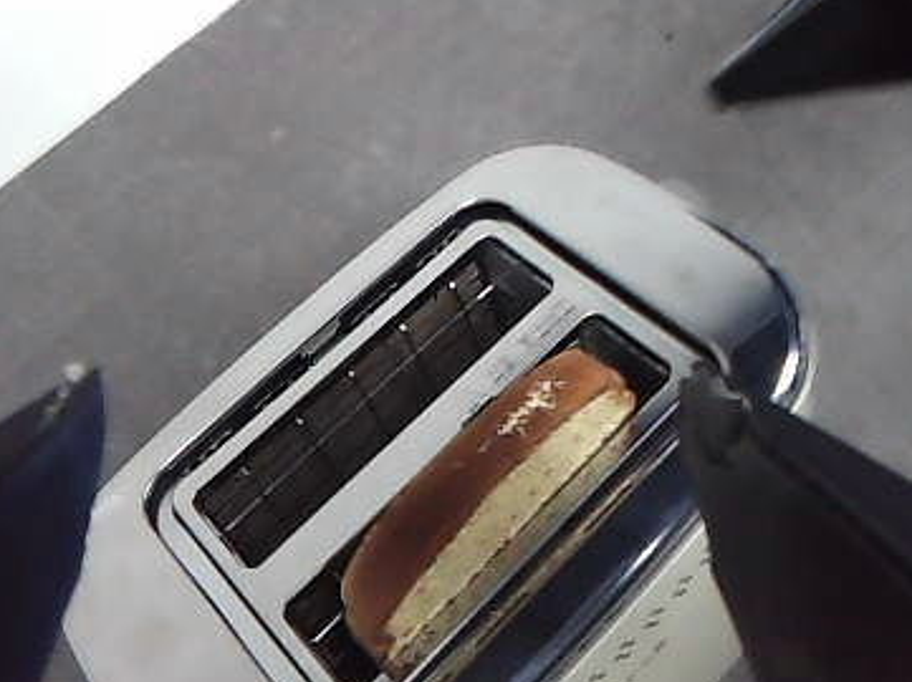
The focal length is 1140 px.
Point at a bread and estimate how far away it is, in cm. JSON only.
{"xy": [440, 544], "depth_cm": 31.0}
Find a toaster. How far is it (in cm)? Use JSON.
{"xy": [221, 663], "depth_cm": 34.6}
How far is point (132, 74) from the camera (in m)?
0.817
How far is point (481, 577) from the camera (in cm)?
32.9
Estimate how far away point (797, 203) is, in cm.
61.5
